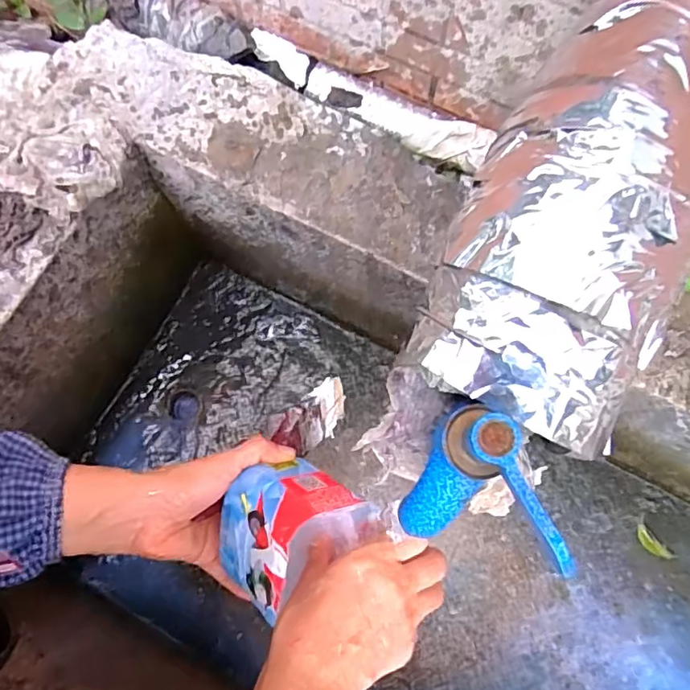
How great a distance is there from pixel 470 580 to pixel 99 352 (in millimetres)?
575

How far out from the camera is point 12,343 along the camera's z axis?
1.787 feet

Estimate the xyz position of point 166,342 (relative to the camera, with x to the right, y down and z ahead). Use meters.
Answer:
(-0.272, -0.003, 0.842)

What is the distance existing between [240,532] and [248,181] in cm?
34.7

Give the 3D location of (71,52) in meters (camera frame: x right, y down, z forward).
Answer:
(-0.295, -0.315, 0.597)

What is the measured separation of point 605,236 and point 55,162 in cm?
54.3

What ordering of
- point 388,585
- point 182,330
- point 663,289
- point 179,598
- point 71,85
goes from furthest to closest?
point 182,330 > point 179,598 > point 71,85 > point 388,585 > point 663,289

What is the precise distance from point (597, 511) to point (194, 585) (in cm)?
55.4

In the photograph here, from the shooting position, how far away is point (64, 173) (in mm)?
546

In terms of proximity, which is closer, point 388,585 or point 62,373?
point 388,585

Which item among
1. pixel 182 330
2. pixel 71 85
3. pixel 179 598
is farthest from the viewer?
pixel 182 330

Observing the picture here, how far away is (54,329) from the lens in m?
0.598

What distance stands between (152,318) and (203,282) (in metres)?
0.094

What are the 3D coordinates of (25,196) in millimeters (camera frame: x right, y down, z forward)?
(-311, -145, 539)

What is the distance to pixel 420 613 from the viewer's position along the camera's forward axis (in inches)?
13.18

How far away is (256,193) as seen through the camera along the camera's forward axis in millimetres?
555

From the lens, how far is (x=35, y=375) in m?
0.613

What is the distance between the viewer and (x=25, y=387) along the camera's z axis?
2.002ft

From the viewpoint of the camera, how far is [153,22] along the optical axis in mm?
752

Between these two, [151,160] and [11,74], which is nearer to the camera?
[151,160]

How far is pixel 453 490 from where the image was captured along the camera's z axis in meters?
0.195

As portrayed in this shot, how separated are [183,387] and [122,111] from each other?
397 mm
